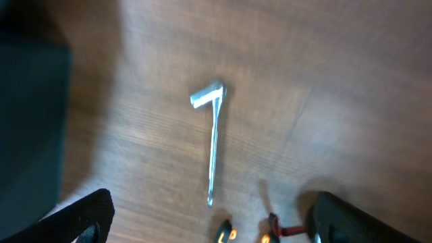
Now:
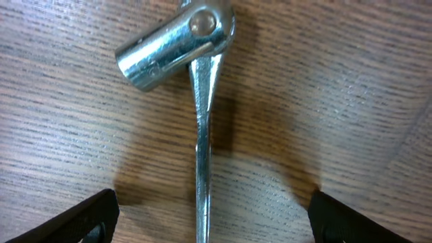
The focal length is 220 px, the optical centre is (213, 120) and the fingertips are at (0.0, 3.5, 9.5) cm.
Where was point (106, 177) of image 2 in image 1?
[172, 145]
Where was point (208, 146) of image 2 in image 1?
[217, 130]
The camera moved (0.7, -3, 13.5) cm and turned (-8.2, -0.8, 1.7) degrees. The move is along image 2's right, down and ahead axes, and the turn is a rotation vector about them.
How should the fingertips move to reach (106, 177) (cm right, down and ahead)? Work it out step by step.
Match in image 1: (172, 145)
Lens distortion: small
Without the rotation = (172, 145) rotated by (8.2, 0.8, -1.7) degrees = (176, 115)
Parallax in x = 176 - 106 = 70 px
Pixels from centre = 176 - 213 = -37 px
Depth = (focal length × move right - pixels from centre × move ahead) / parallax = (220 × 0.7 - (-37) × 13.5) / 70 = (154 - (-499.5)) / 70 = 653.5 / 70 = 9.3 cm
Right of the camera = (x - centre x) × depth / focal length = (106 - 213) × 9.3 / 220 = -4.5 cm
Down from the camera = (y - centre y) × depth / focal length = (177 - 120) × 9.3 / 220 = 2.4 cm
Offset = (right, down, depth) - fingertips = (-4.5, 2.4, 9.3) - (0.0, 3.5, 9.5) = (-4.5, -1.1, -0.2) cm
If I closed now, would that point be between the fingertips? maybe
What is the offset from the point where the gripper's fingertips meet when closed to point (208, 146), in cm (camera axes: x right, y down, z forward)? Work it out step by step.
Match in image 1: (217, 130)
Lens distortion: small
Without the rotation = (217, 130) rotated by (8.2, 0.8, -1.7) degrees = (220, 98)
Parallax in y = 98 - 146 = -48 px
Pixels from centre = 98 - 120 = -22 px
Depth = (focal length × move down - pixels from centre × move ahead) / parallax = (220 × (-3) - (-22) × 13.5) / (-48) = (-660 - (-297)) / (-48) = -363 / (-48) = 7.6 cm
Right of the camera = (x - centre x) × depth / focal length = (208 - 213) × 7.6 / 220 = -0.2 cm
Down from the camera = (y - centre y) × depth / focal length = (146 - 120) × 7.6 / 220 = 0.9 cm
Offset = (right, down, depth) - fingertips = (-0.2, 0.9, 7.6) - (0.0, 3.5, 9.5) = (-0.2, -2.6, -1.9) cm
If I closed now, would that point be between the fingertips? no
